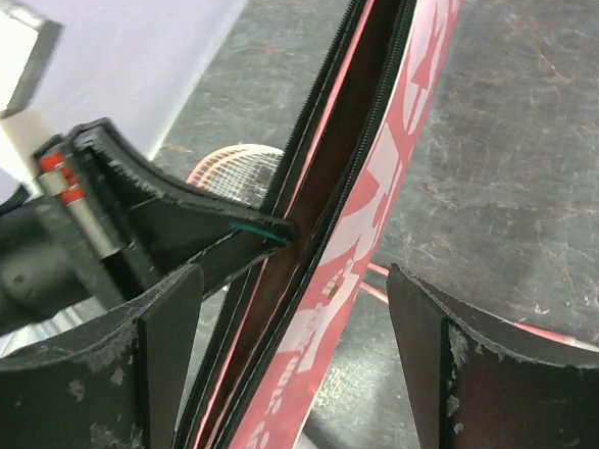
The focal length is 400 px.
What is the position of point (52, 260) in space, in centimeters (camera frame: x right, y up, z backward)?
(-10.9, -1.6, -17.5)

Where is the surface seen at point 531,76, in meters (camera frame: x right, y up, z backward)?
(0.260, 0.167, -0.441)

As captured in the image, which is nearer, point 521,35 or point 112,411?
point 112,411

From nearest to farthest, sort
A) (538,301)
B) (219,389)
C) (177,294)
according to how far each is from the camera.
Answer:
(177,294), (219,389), (538,301)

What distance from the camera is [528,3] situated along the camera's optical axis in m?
0.461

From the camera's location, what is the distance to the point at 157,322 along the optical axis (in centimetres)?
10.2

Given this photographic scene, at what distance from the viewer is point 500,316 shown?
39.9 cm

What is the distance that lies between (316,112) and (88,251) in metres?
0.135

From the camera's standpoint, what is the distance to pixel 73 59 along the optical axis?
0.574 m

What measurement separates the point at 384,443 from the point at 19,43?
445mm

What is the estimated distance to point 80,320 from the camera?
64.6 centimetres

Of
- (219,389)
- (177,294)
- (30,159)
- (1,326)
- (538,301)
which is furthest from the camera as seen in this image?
(538,301)

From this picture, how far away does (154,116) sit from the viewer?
0.704 metres

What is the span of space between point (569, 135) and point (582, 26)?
130mm

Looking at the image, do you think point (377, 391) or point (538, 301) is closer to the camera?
point (538, 301)

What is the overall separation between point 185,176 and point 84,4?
10.80 inches

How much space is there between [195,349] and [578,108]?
21.23 inches

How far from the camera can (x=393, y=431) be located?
1.365 ft

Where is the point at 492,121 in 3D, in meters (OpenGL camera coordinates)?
(0.219, 0.116, -0.447)

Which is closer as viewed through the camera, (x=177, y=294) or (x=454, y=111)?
(x=177, y=294)

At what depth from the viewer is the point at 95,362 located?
0.071 meters

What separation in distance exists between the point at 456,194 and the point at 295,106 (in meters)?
0.259

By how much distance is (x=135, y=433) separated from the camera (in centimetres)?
8.8
